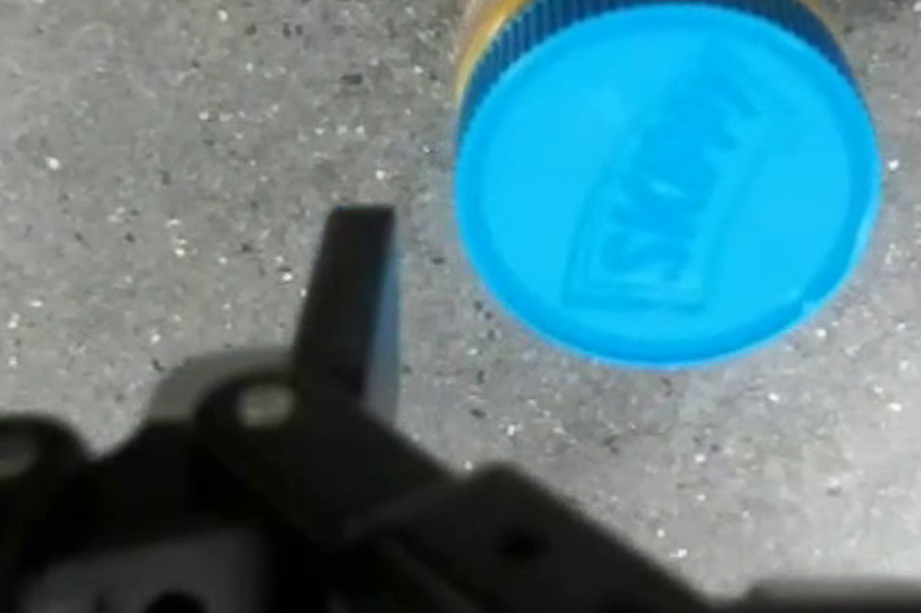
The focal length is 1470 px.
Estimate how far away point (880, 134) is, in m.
0.388
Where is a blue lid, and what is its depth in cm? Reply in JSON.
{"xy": [666, 130], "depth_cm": 23.7}
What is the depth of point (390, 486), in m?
0.101
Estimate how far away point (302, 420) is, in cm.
11.3
